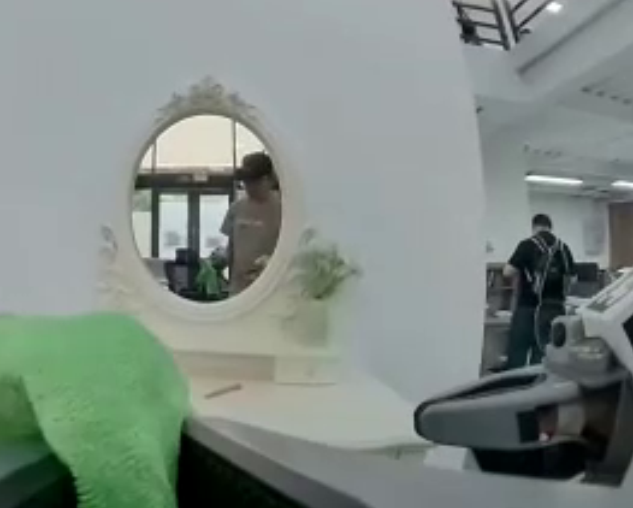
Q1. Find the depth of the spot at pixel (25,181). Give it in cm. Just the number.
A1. 92.1

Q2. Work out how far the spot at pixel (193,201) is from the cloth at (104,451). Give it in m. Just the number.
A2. 1.108

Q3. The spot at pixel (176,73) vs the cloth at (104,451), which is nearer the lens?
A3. cloth at (104,451)

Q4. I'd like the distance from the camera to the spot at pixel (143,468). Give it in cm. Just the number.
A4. 6.3

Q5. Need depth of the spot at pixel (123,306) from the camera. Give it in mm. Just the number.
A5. 967

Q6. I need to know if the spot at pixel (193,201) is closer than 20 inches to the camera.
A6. no

